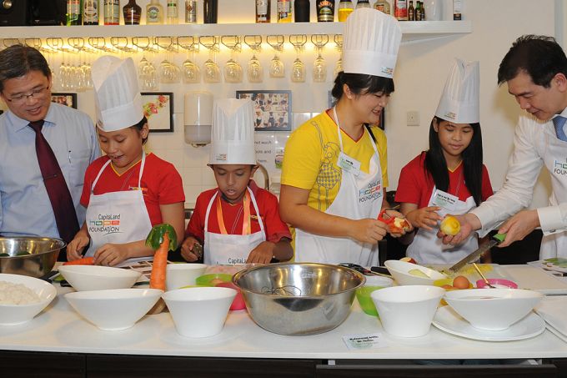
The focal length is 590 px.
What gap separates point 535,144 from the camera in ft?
8.29

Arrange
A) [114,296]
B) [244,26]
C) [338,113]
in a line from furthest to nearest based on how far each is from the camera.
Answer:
[244,26] > [338,113] > [114,296]

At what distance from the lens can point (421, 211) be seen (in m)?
2.46

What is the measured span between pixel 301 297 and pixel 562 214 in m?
1.27

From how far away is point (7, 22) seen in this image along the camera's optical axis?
13.4ft

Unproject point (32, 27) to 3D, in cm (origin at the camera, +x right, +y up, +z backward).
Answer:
(-170, 109, -401)

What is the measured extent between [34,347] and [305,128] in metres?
1.28

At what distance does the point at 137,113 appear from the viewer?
8.00 feet

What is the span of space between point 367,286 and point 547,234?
1045 millimetres

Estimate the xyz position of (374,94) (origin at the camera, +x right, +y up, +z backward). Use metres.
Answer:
(0.35, 0.36, -2.26)

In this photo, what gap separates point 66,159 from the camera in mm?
2727

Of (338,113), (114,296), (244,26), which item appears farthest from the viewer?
(244,26)

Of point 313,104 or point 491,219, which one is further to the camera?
point 313,104

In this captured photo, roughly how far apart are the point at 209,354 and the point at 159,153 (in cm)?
310

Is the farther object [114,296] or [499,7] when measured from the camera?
[499,7]

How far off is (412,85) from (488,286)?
2.61 meters

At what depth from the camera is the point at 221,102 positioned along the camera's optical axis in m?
2.65

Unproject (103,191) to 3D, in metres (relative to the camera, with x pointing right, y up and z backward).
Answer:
(-0.76, -0.01, -2.50)

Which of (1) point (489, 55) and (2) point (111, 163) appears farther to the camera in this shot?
(1) point (489, 55)

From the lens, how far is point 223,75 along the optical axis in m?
4.35

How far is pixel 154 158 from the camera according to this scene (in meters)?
2.50

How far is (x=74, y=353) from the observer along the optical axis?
4.92ft

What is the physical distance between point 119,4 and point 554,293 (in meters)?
3.47
